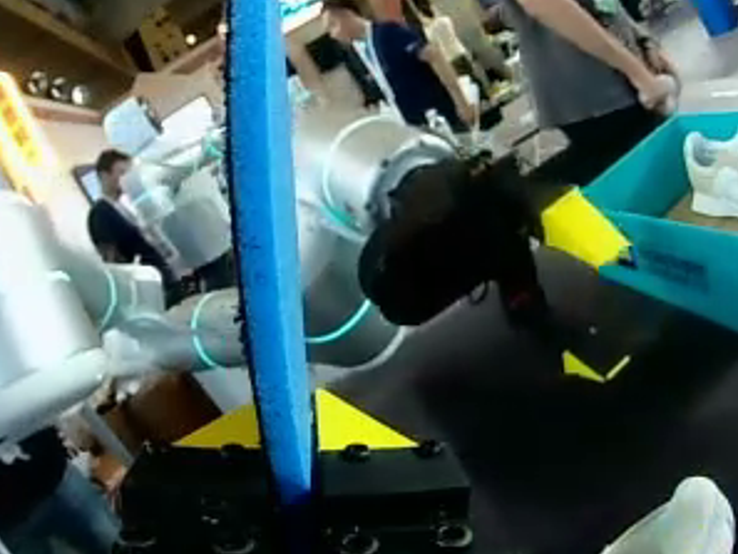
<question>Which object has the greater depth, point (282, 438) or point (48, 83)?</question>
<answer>Point (48, 83).</answer>
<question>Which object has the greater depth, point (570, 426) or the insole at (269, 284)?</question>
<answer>Point (570, 426).</answer>
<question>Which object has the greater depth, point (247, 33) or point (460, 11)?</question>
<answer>Point (460, 11).</answer>
